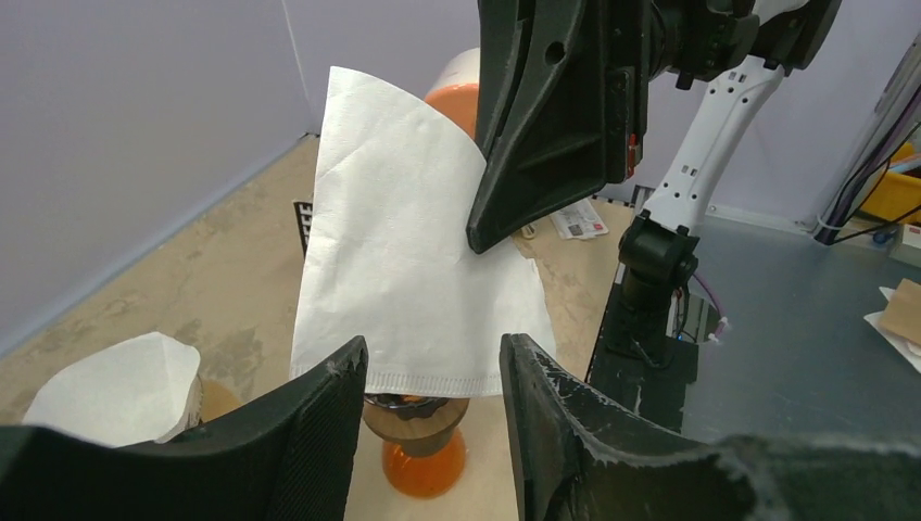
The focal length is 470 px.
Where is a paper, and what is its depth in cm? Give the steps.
Position in the image: (401, 288)
Edge pixels: (417, 394), (453, 124)
Size in pixels = √((453 - 417)² + (394 - 124)²) = 272 px
Physical size ≈ 10.0 cm
Distance from the camera = focal length · physical size / size in pixels = 470 · 10.0 / 272 = 17.3 cm
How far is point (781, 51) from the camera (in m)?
0.45
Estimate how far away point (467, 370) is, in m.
0.18
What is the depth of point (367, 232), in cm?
16.4
